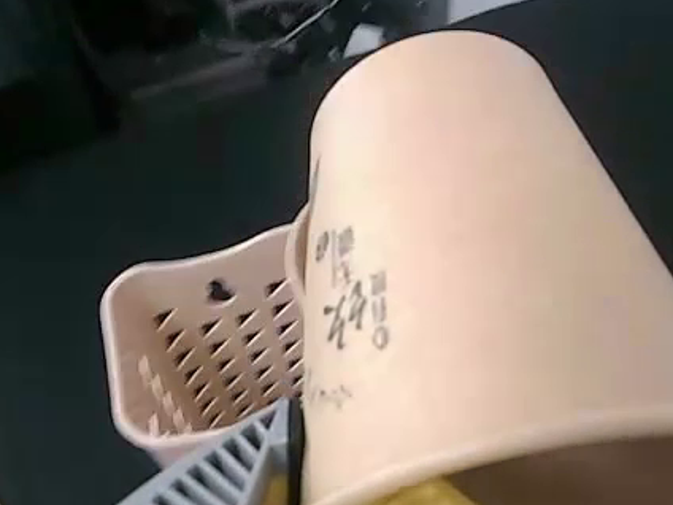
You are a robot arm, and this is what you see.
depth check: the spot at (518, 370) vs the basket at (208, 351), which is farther the basket at (208, 351)
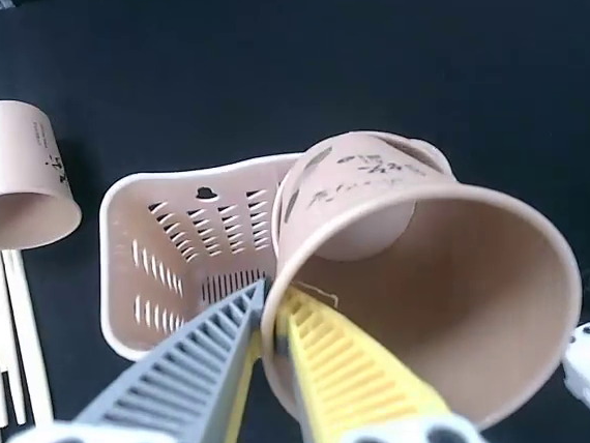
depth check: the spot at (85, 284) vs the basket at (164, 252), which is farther the spot at (85, 284)
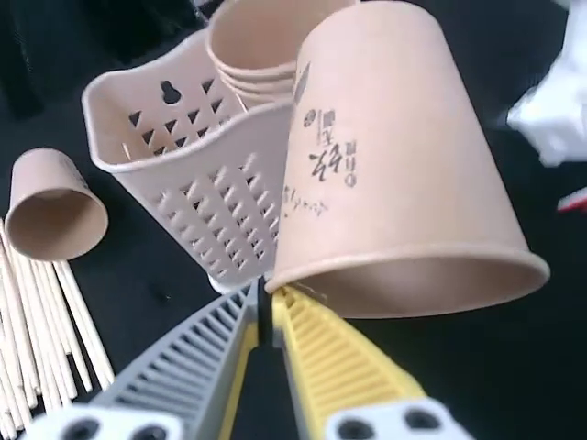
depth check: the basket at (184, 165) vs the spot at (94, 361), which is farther the spot at (94, 361)
